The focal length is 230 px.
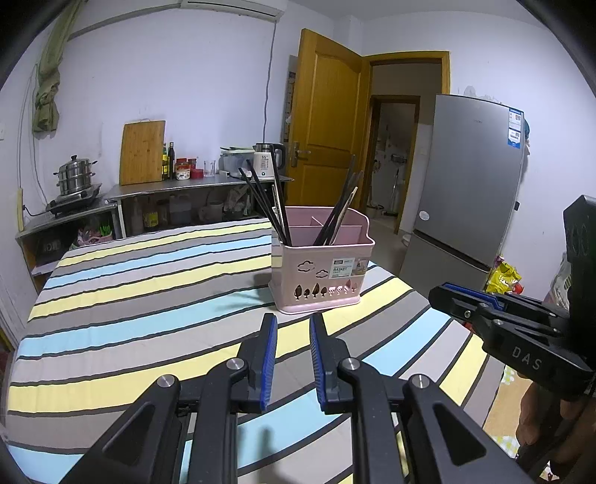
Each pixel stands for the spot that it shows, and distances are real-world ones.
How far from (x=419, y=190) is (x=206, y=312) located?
2.998 metres

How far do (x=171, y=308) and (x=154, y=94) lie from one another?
1604 millimetres

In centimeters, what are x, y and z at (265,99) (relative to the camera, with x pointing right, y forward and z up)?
(-24.1, 150.9, 129.2)

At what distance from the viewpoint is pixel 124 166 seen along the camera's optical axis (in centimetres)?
111.9

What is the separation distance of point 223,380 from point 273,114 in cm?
199.1

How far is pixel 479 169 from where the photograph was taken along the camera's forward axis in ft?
2.341

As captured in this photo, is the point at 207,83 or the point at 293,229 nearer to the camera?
the point at 293,229

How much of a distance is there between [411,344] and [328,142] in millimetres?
1701

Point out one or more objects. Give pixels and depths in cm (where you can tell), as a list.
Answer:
- kettle [266,161]
- striped table [148,290]: 33.9 cm
- steamer pot [76,178]
- pink utensil basket [322,268]: 32.3 cm
- wooden door [324,141]: 159.8 cm
- cutting board [142,152]: 114.9 cm

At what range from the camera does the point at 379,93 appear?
8.218ft

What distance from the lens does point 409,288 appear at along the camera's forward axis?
1.371 ft

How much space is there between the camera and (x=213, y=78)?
3.943 ft

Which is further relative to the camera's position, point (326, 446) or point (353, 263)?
point (353, 263)

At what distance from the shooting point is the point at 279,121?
1.669 meters

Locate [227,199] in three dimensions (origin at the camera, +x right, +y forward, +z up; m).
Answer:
(-0.493, 1.574, 0.440)

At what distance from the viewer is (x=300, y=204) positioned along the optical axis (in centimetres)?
173.8

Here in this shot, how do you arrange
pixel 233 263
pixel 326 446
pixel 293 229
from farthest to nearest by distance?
pixel 233 263, pixel 293 229, pixel 326 446

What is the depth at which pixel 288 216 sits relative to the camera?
36.8cm
